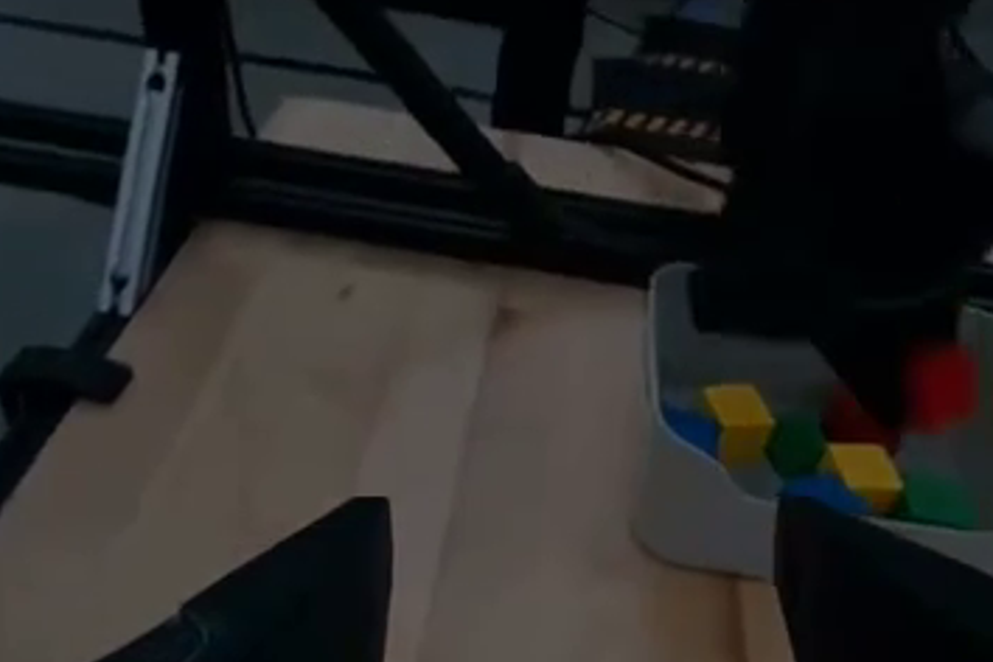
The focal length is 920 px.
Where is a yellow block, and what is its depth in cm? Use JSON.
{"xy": [736, 405], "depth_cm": 45.9}
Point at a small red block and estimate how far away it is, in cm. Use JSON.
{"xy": [941, 368], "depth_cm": 40.0}
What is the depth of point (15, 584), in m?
0.372
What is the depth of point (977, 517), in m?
0.456
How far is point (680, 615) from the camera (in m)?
0.402
